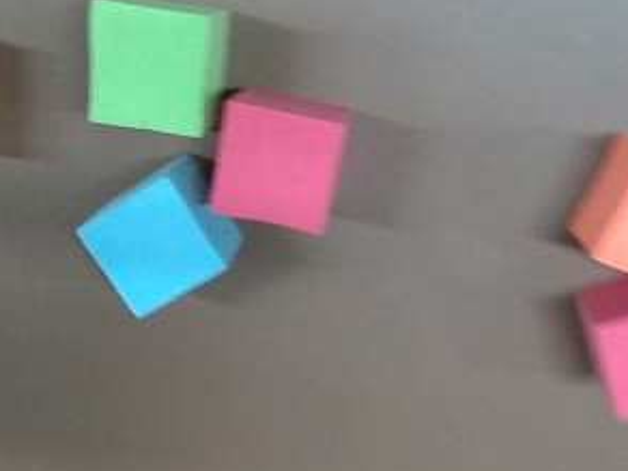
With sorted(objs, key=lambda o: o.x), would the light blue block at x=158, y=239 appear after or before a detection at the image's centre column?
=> before
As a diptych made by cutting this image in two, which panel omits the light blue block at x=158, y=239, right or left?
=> right
